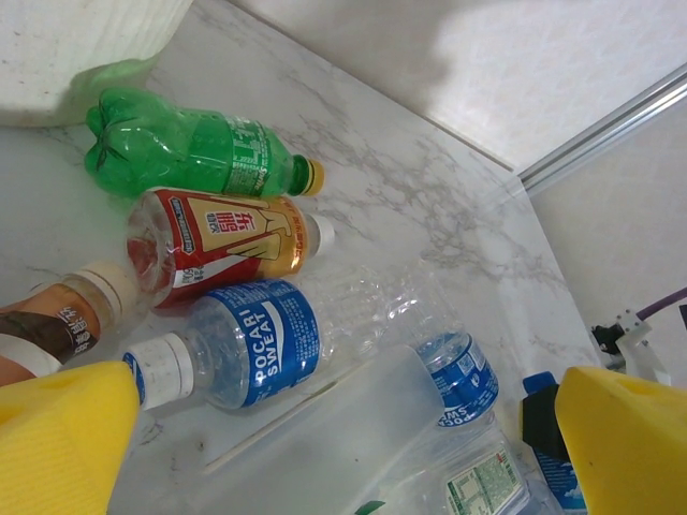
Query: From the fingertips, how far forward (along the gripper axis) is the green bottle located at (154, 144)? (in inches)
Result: 6.2 in
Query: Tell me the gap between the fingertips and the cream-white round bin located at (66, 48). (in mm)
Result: 212 mm
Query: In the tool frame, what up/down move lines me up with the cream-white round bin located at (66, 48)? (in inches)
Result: 2.4 in up
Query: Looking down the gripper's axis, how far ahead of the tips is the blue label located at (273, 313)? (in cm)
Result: 10.1 cm
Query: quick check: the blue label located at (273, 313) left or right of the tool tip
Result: Left
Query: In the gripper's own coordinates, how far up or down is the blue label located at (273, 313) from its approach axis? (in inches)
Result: 2.3 in down
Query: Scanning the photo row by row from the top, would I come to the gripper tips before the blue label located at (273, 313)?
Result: No
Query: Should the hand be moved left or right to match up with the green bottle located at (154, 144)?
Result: Left
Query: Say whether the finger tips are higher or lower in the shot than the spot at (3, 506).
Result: Higher
